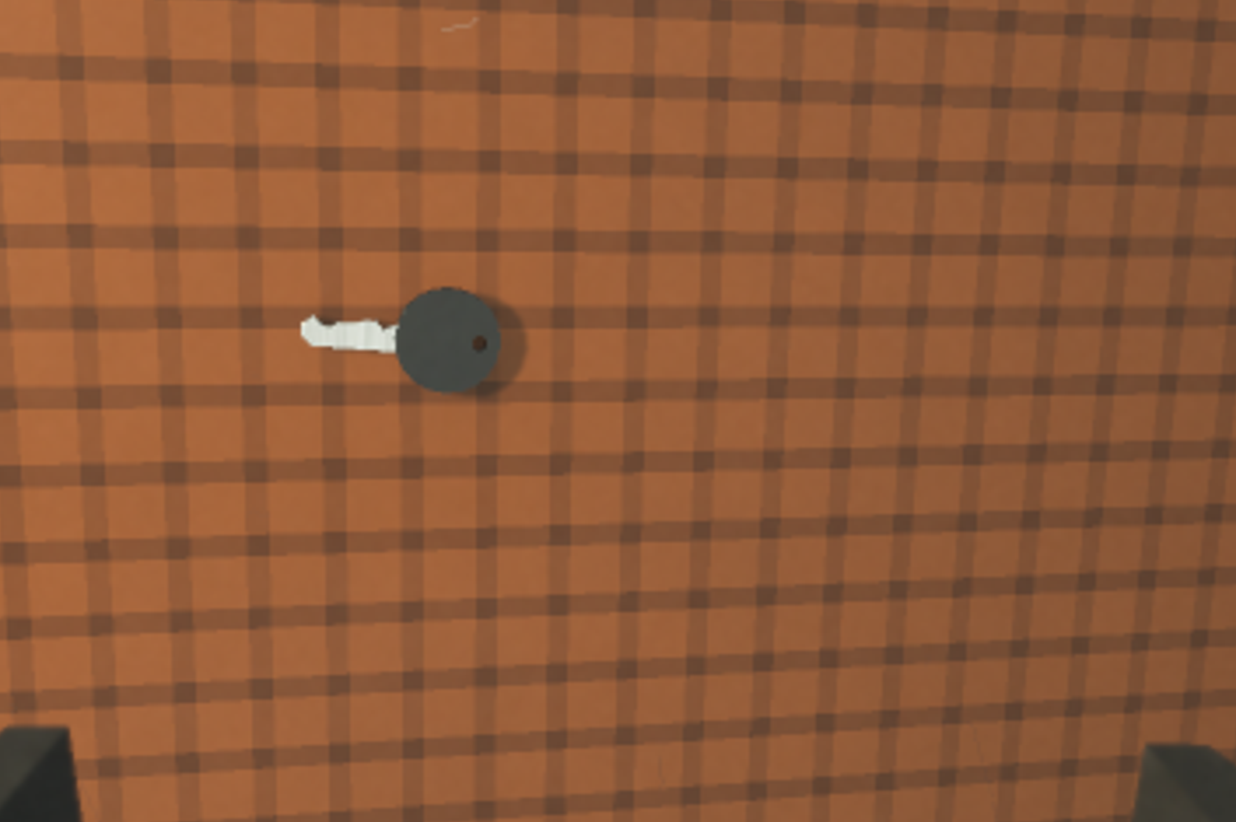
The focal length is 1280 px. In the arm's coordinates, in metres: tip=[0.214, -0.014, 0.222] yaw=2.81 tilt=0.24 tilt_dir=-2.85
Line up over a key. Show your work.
Key: pixel (425, 337)
Where the gripper would land: (426, 353)
Gap right in the image: about 0.000 m
Gap up in the image: about 0.004 m
Image right, in the arm's axes = (cos(yaw), sin(yaw)) = (cos(2.81), sin(2.81)) = (-0.946, 0.326)
Image up, in the arm's axes = (-sin(yaw), cos(yaw)) = (-0.326, -0.946)
Move = gap right * image right + gap up * image up = 0.000 * (-0.946, 0.326) + 0.004 * (-0.326, -0.946) = (-0.001, -0.004) m
New position = tip + move = (0.214, -0.014) + (-0.001, -0.004) = (0.213, -0.018) m
Distance to move = sqrt((-0.001)^2 + (-0.004)^2) = 0.004 m
Lined up already (within 0.02 m)? 0.004 < 0.02, so yes
